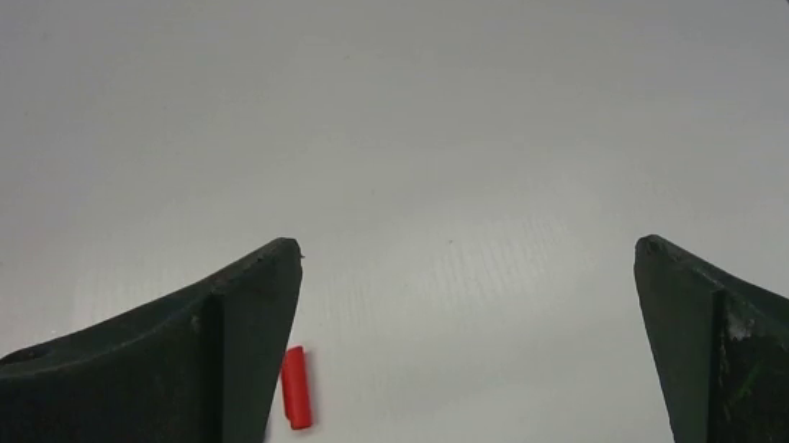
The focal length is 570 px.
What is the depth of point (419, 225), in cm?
34.9
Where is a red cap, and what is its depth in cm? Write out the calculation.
Position in the image: (295, 390)
Endpoints: (291, 349), (299, 429)
Size in the image = √((299 - 291)² + (429 - 349)²) = 80 px
Real size ≈ 4.1 cm
Distance from the camera = focal length × real size / size in the image = 570 × 4.1 / 80 = 29.2 cm
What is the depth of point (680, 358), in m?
0.118
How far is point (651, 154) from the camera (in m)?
0.372
